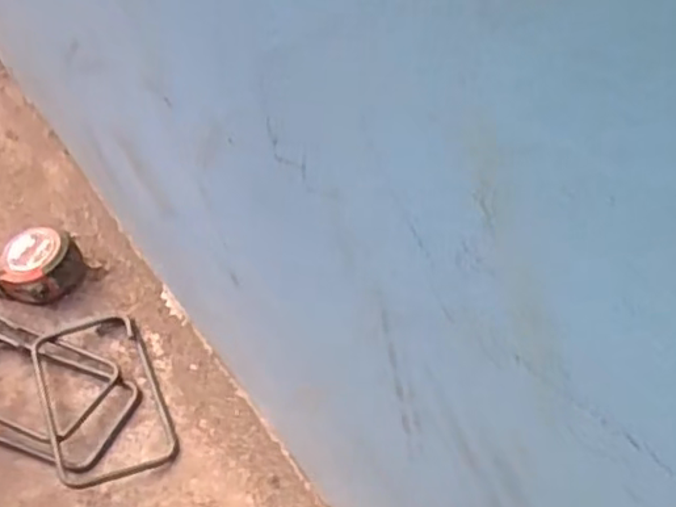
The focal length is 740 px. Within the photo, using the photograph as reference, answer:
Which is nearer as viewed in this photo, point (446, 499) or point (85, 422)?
point (446, 499)

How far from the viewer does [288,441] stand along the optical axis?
522 millimetres

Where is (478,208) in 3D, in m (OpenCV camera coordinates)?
(0.032, -0.010, 0.167)

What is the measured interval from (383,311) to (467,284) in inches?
2.48

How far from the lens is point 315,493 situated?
0.488m

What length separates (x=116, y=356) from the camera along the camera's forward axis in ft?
1.955

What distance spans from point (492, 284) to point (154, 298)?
49.4 cm

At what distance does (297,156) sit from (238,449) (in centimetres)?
32.3

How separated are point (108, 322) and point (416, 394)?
416 mm

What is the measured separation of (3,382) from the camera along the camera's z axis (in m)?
0.590

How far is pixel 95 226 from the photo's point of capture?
2.286 ft

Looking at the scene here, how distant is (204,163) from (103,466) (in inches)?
10.87

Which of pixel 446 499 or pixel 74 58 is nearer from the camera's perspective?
pixel 446 499

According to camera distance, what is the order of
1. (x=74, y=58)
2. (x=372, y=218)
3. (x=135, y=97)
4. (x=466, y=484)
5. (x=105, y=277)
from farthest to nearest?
1. (x=105, y=277)
2. (x=74, y=58)
3. (x=135, y=97)
4. (x=466, y=484)
5. (x=372, y=218)

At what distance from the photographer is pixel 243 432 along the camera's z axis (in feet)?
1.738

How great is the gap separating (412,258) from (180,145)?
0.661 ft

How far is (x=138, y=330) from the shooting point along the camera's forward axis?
2.001 ft

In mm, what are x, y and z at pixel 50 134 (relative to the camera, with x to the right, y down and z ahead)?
(-296, -122, 777)

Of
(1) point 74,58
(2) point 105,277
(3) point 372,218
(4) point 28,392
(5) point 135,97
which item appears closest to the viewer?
(3) point 372,218

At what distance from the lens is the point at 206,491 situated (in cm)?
50.5

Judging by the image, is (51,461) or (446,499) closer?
(446,499)

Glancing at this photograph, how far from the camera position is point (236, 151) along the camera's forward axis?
304mm

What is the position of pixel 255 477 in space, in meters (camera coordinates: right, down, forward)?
(-0.057, 0.154, 0.506)
